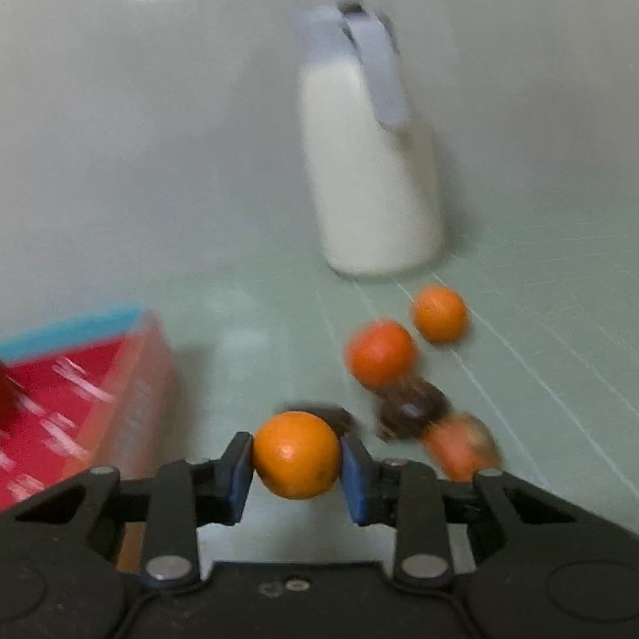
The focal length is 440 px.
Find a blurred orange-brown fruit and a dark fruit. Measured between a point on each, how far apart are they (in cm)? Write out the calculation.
Blurred orange-brown fruit: pixel (461, 444), depth ~ 16.2 cm
Dark fruit: pixel (412, 408), depth ~ 20.1 cm
Difference in the image plane ~ 1.4 cm
Depth difference = 20.1 - 16.2 = 3.9 cm
Total distance = sqrt(difference in the image plane**2 + depth difference**2) = sqrt(1.4**2 + 3.9**2) = 4.1 cm
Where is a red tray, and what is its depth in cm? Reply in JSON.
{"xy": [35, 429], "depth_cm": 27.6}
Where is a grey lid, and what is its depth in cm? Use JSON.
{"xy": [323, 37], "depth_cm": 31.6}
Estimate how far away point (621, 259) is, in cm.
33.7
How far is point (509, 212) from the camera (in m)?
0.524
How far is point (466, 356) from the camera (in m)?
0.263
